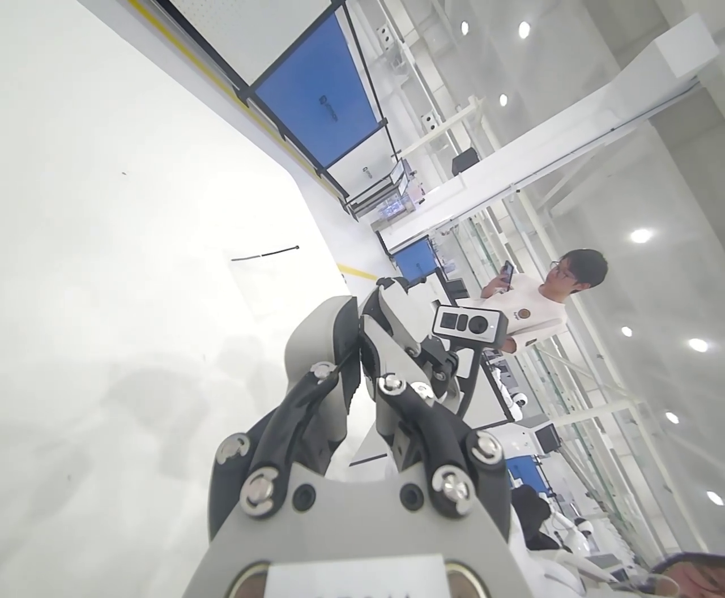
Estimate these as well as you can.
Input: Along the viewing direction, how far away is the surface at (x=172, y=284)?
1) 0.7 feet
2) 1.0 feet
3) 0.4 feet
4) 0.5 feet
Output: 1
Input: Is the surface at (x=436, y=81) nearer to the point the photo was taken from than the surface at (x=587, y=94)?
1) No
2) Yes
Output: 1
Input: Which one is farther, camera-wise: the surface at (x=457, y=123) or the surface at (x=179, y=370)?
1) the surface at (x=457, y=123)
2) the surface at (x=179, y=370)
Output: 1
